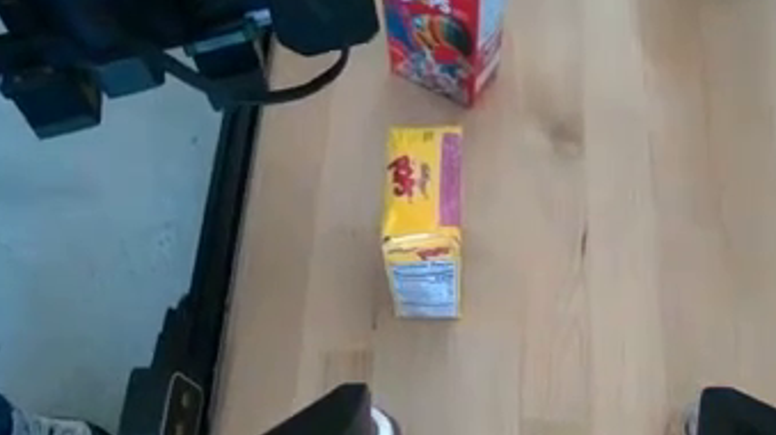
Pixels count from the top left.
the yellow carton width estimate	3.8 cm
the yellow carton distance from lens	38.5 cm
